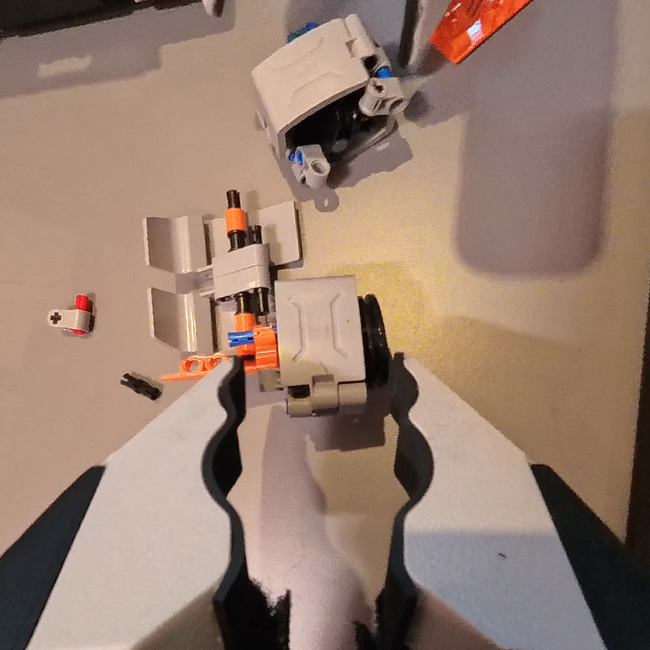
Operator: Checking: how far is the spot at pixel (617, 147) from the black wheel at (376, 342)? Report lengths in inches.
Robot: ~4 in
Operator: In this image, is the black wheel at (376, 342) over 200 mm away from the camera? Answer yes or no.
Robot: No
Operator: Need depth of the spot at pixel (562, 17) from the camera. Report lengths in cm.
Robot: ~20 cm
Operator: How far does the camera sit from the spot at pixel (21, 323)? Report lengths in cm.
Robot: ~21 cm
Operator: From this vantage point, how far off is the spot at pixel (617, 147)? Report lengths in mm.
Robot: ~185 mm
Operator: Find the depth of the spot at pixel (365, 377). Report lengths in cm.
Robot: ~15 cm
